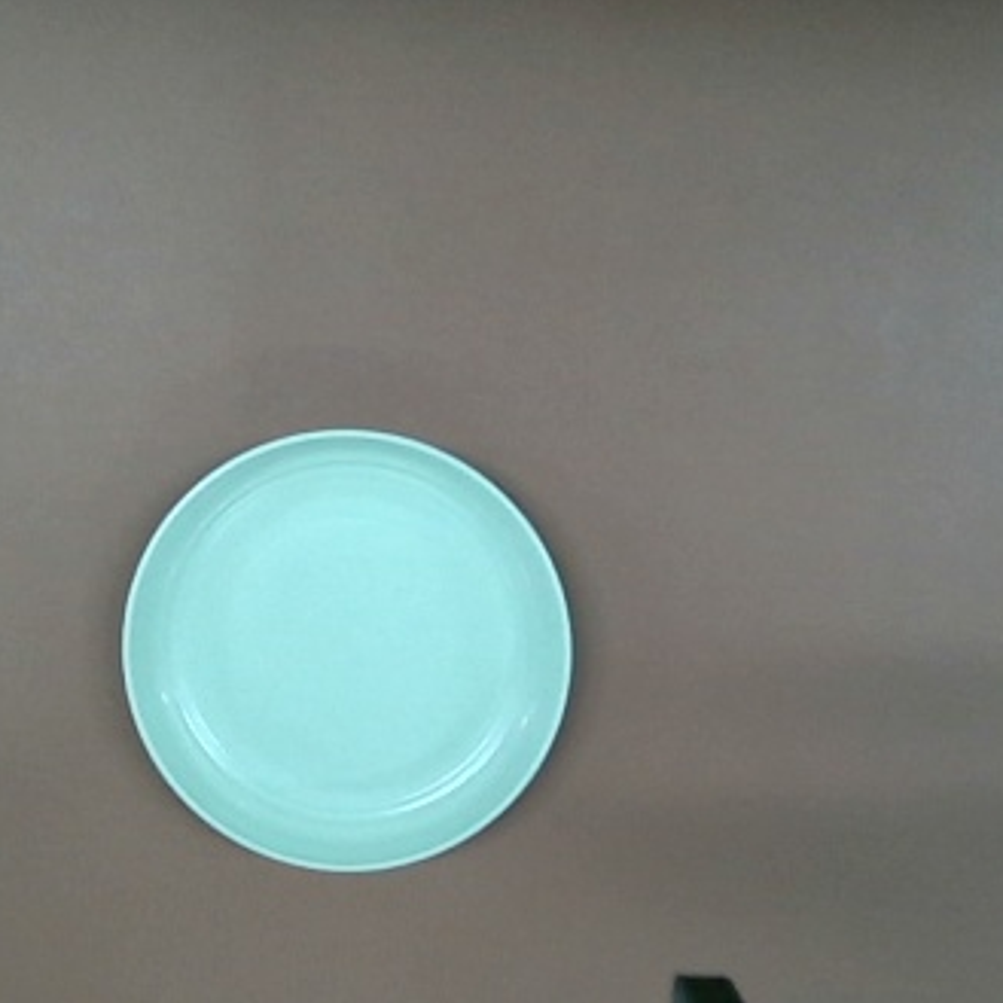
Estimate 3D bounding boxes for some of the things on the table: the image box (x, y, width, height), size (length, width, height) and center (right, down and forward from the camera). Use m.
turquoise plate: [122, 430, 448, 442]; [0.196, 0.195, 0.018]; [-0.069, 0.068, 0.530] m

